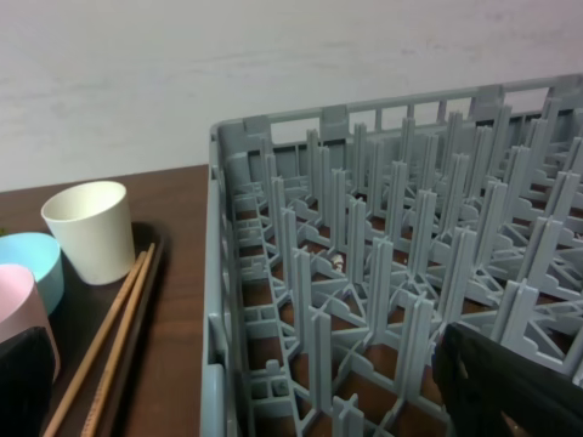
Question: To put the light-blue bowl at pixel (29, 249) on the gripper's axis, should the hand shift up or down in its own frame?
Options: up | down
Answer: down

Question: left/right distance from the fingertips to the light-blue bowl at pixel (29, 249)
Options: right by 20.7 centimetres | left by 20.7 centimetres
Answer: left by 20.7 centimetres

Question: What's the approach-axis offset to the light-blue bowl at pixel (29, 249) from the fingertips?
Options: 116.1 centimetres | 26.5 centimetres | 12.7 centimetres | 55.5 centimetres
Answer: 26.5 centimetres

